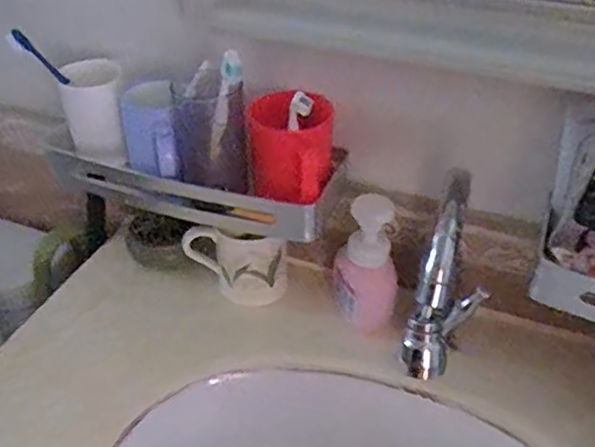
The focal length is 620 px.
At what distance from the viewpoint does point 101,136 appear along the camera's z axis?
29.79 inches

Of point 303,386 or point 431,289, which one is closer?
point 431,289

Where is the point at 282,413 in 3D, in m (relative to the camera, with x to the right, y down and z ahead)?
(-0.017, 0.211, 0.693)

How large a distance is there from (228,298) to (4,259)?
0.401 m

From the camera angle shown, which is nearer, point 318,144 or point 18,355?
point 318,144

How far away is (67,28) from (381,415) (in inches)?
26.83

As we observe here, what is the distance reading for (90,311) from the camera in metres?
0.703

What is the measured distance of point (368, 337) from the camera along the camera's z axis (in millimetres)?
682

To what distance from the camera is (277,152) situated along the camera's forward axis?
0.580 m

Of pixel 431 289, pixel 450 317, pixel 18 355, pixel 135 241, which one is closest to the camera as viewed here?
pixel 431 289

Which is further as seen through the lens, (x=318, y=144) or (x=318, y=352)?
(x=318, y=352)

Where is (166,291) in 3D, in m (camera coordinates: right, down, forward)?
(-0.153, 0.079, 0.726)

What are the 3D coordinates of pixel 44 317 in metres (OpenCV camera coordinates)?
(-0.283, 0.105, 0.698)

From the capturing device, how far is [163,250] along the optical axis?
741 mm

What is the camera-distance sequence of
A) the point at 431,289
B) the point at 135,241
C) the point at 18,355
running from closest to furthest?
the point at 431,289, the point at 18,355, the point at 135,241

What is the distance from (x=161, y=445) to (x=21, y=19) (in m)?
0.568

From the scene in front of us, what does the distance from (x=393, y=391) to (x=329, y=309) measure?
11.3cm

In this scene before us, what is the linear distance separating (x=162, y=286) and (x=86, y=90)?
23.5 centimetres

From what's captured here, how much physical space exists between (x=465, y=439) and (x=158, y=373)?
0.335 metres

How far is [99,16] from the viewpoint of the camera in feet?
3.034

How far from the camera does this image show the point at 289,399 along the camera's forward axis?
692 mm

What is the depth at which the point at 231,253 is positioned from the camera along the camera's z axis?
687mm

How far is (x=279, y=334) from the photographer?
701 mm
